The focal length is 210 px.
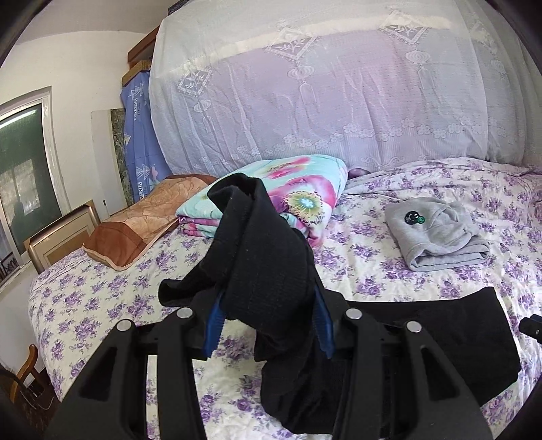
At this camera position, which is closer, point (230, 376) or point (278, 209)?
point (230, 376)

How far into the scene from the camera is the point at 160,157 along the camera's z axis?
1105 millimetres

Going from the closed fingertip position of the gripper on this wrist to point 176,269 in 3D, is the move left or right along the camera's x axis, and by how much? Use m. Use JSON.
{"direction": "left", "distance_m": 0.213}

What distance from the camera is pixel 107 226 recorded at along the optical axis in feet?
1.853

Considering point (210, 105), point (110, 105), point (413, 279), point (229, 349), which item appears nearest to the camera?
point (229, 349)

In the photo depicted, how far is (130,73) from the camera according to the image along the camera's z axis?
101.5cm

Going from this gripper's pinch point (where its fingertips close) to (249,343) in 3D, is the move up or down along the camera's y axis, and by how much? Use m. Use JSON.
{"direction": "down", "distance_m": 0.131}

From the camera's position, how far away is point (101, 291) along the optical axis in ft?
1.255

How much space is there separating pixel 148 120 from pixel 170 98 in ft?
1.315

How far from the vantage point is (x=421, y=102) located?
1.519ft

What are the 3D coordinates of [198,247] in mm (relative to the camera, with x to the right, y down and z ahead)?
(-184, 64, 522)

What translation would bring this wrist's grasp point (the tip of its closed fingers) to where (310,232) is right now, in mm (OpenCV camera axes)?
(87, -15, 296)

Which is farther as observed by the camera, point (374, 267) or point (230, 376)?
point (374, 267)

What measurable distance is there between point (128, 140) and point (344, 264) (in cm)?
157.9

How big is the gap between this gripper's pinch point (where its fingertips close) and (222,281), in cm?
4.1

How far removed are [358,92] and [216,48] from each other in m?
0.608

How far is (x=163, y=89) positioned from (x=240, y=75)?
43.5 cm

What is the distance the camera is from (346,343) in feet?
0.209

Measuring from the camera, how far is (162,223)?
619 mm

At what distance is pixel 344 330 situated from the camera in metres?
0.071

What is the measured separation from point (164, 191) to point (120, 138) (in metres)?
1.004

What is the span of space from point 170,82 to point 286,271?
107.1cm

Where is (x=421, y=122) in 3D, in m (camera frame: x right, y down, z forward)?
(0.510, -0.336, 0.493)

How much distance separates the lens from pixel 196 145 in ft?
2.955

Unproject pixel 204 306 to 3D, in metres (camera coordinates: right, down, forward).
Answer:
(-0.029, 0.037, 0.084)

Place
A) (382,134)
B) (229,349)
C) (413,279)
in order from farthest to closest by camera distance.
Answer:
(382,134) → (413,279) → (229,349)

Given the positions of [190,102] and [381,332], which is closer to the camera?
[381,332]
